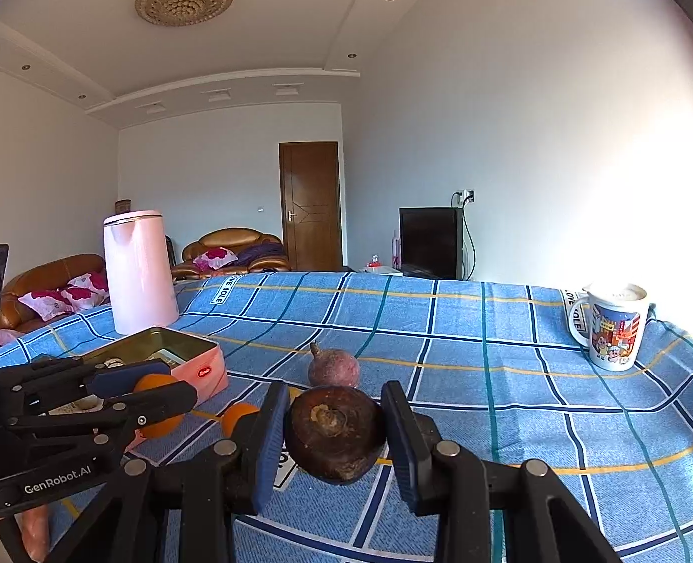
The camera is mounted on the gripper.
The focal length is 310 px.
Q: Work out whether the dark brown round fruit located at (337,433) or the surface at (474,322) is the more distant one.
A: surface at (474,322)
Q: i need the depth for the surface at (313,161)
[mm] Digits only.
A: 4372
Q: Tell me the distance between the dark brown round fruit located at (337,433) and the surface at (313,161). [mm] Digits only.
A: 4693
